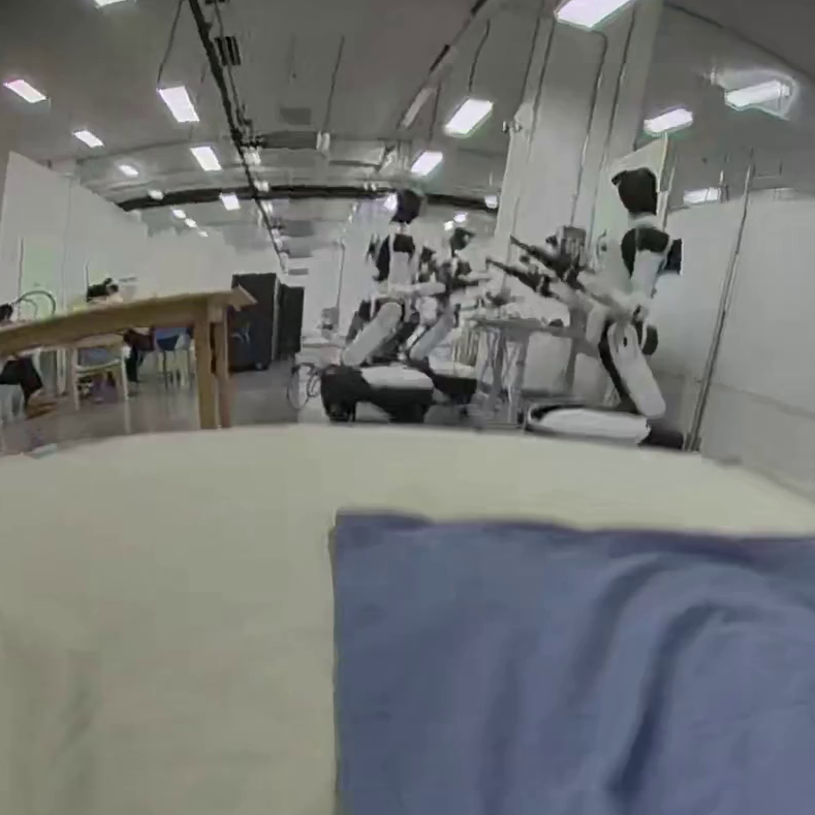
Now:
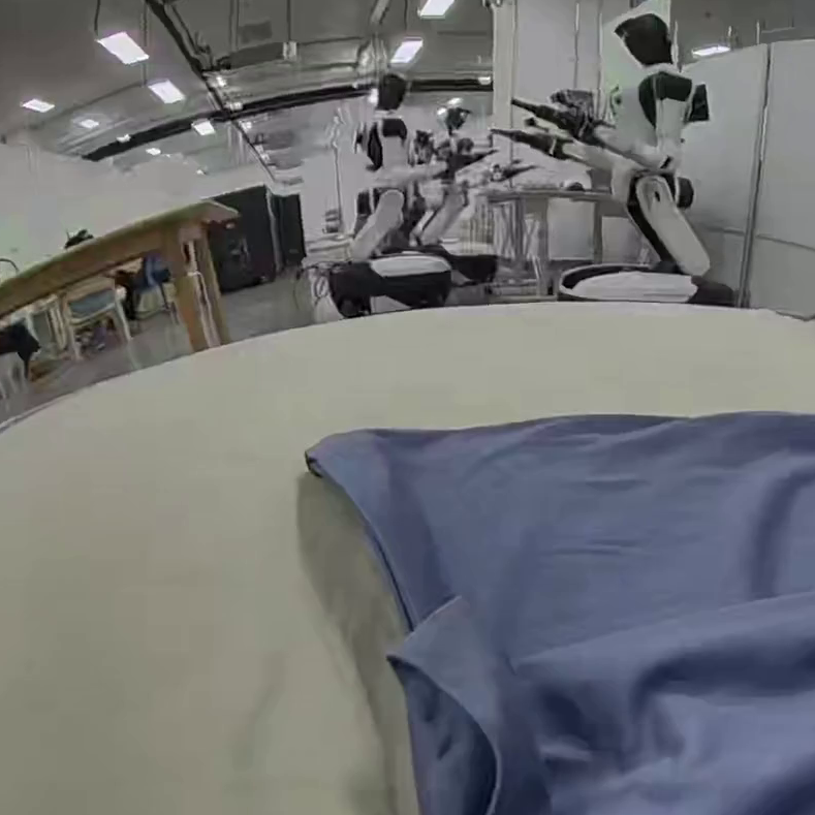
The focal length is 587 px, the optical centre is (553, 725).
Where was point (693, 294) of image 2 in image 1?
[645, 436]
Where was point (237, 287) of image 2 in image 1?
[236, 370]
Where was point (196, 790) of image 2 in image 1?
[285, 670]
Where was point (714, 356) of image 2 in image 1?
[631, 491]
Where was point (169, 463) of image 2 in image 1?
[228, 512]
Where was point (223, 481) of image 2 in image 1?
[276, 531]
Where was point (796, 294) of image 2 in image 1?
[739, 439]
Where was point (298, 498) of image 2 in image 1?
[332, 549]
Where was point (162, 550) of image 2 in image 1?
[240, 563]
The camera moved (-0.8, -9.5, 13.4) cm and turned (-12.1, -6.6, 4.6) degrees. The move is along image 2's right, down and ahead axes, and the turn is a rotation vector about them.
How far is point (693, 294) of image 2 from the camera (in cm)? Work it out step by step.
Same point in image 1: (645, 436)
Lens distortion: too large to triangulate
Estimated depth ≈ 186.1 cm
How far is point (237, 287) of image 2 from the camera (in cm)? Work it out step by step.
Same point in image 1: (236, 370)
Lens distortion: too large to triangulate
Estimated depth ≈ 497.9 cm
